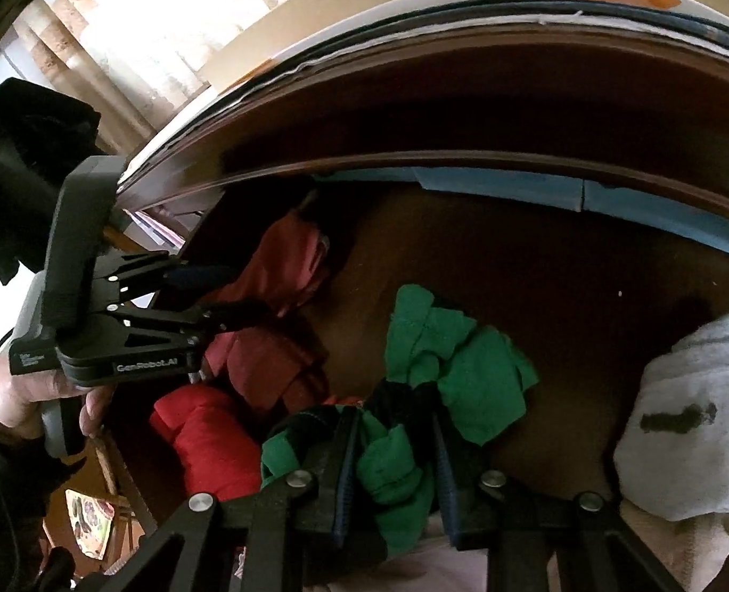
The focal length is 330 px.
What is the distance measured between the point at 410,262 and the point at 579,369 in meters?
0.14

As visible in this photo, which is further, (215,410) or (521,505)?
(215,410)

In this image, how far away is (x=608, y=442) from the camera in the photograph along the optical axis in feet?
0.40

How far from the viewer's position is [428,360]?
11.8cm

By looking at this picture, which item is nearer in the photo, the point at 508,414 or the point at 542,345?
the point at 508,414

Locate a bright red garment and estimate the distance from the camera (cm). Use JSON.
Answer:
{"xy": [207, 444], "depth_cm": 17.5}

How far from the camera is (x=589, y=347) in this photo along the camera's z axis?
0.15m

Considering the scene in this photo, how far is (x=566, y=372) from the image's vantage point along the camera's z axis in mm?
151

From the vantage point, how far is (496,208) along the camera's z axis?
0.23 m

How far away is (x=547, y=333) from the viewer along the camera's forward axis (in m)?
0.17

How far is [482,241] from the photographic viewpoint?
0.22 m

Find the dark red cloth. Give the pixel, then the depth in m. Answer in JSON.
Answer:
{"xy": [282, 263], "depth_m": 0.226}

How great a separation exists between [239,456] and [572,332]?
0.698ft

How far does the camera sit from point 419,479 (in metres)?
0.09

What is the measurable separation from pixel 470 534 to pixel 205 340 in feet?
0.53

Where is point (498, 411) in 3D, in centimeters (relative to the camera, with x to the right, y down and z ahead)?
(4.9, 4.2, 10.7)

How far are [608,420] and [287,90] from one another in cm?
21.0

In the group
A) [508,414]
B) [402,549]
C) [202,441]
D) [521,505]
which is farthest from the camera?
[202,441]

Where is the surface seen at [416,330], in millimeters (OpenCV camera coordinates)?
(20, 13, 123)

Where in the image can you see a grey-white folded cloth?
(692, 418)
